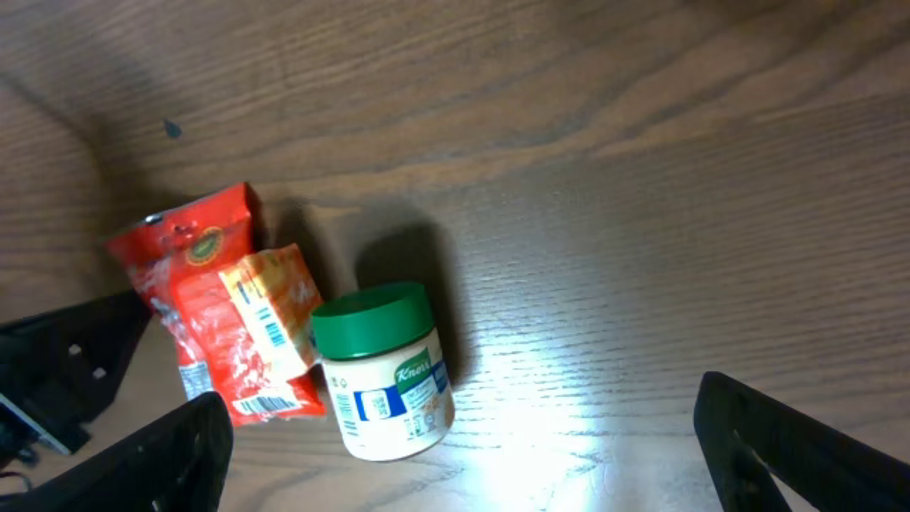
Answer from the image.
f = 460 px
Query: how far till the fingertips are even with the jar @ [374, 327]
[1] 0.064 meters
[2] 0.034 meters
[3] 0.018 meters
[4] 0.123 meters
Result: [4] 0.123 meters
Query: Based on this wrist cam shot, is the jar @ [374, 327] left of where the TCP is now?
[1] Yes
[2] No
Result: [1] Yes
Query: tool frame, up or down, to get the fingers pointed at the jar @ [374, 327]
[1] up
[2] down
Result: [2] down
